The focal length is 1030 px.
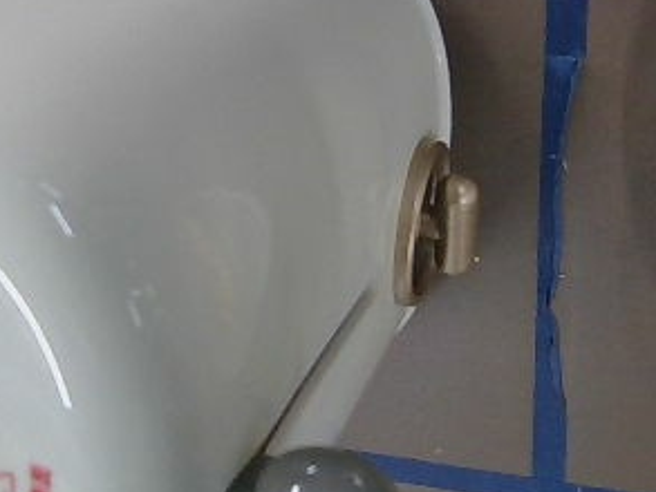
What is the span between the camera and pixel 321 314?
185 millimetres

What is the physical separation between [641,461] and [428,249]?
0.110 metres

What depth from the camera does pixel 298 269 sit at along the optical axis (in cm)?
17.5

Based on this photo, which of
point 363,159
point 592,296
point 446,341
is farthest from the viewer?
point 446,341

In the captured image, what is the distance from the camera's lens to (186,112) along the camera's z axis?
156 millimetres

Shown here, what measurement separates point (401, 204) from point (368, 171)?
2.3 centimetres

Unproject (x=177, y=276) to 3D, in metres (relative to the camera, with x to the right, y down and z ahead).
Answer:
(-0.021, 0.004, 0.147)

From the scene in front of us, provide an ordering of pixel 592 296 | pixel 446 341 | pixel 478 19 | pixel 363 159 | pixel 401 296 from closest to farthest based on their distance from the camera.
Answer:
pixel 363 159 → pixel 401 296 → pixel 478 19 → pixel 592 296 → pixel 446 341

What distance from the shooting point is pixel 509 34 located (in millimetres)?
262

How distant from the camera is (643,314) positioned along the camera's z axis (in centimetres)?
28.5

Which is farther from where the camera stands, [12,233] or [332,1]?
[332,1]

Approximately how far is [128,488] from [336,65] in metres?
0.095

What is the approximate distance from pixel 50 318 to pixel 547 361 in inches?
7.60

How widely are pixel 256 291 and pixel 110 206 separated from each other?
0.105ft

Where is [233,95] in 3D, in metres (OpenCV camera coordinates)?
(-0.015, -0.025, 0.168)

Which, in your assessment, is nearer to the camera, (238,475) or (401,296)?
(238,475)

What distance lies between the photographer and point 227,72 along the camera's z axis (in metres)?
0.170

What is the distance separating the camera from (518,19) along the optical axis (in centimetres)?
26.0

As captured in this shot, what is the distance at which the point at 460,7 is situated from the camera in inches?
10.37

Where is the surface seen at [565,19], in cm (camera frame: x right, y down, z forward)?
(5.8, -5.6, 25.6)

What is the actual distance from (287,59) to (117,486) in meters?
0.083

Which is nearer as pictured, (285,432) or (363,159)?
(285,432)

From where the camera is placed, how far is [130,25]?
0.164 metres
